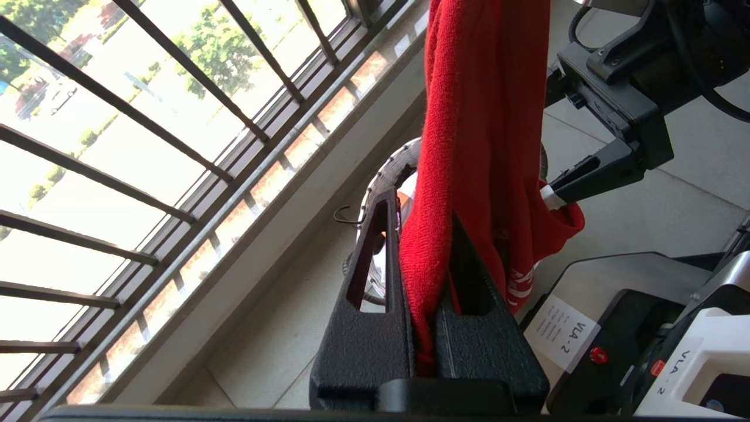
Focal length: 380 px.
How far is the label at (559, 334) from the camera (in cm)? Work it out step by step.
True size ≈ 10.0 cm
Edges: (545, 355), (576, 309)
Size in pixels = √((576 - 545)² + (355 - 309)²) = 55 px
Distance = focal length × true size / size in pixels = 380 × 10.0 / 55 = 69.1 cm
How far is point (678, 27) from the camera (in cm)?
22.6
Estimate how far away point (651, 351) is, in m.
0.51
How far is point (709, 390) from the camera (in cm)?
43.0
